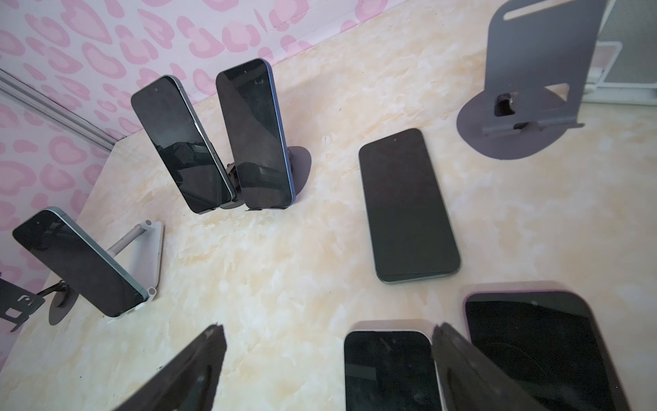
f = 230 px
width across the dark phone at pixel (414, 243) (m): 0.069
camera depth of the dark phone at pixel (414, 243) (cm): 20.5
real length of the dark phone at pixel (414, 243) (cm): 14.4
